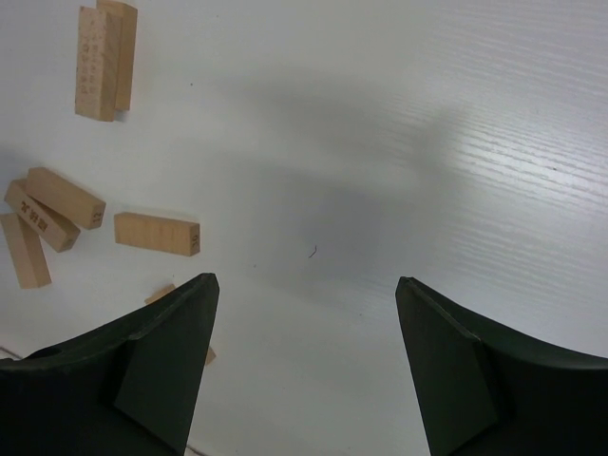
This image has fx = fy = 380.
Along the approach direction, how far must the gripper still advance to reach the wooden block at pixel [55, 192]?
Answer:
About 16.0 centimetres.
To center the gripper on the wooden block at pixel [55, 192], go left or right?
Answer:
Confirmed: left.
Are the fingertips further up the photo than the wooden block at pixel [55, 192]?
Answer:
No.
